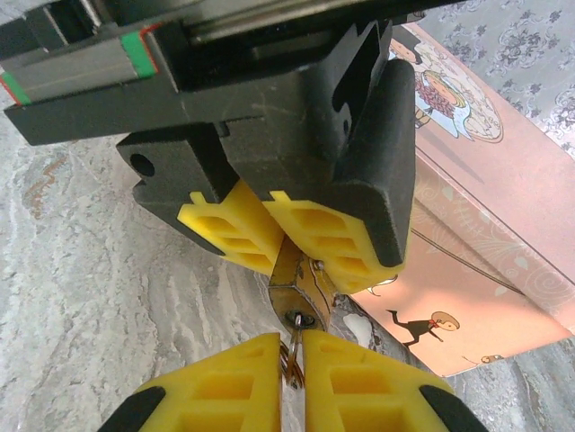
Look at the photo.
Find the distance between the spot at (70, 385) and the camera.
Answer:
Approx. 116 mm
Quick one: depth of the spot at (482, 198)?
Answer:
Approx. 131 mm
What's the spatial distance between the spot at (252, 236) and the spot at (70, 385)?
Answer:
Approx. 87 mm
What's the camera's distance to the spot at (462, 180)?
Answer:
Approx. 131 mm
From the camera, how far is the spot at (482, 278)?
Answer:
Approx. 143 mm
